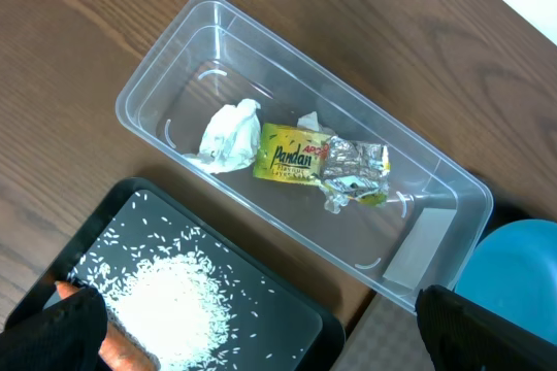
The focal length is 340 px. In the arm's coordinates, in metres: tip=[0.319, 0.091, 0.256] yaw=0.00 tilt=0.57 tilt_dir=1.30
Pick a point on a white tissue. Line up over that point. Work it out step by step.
White tissue: pixel (230, 138)
Spot straight below the gripper: (216, 239)
Offset right in the image ≈ 0.011 m
Offset up in the image ≈ 0.100 m
Image right, in the arm's axes = (cos(yaw), sin(yaw)) = (cos(0.00), sin(0.00)) = (1.000, 0.000)
Image up, in the arm's axes = (-sin(yaw), cos(yaw)) = (0.000, 1.000)
Move = offset right * image right + offset up * image up = 0.011 * (1.000, 0.000) + 0.100 * (0.000, 1.000) = (0.011, 0.100) m
New position = tip + move = (0.319, 0.091) + (0.011, 0.100) = (0.330, 0.191) m
Length of the move = sqrt(0.011^2 + 0.100^2) = 0.101 m
Lined up to begin with (within 0.02 m)? 0.101 >= 0.02, so no
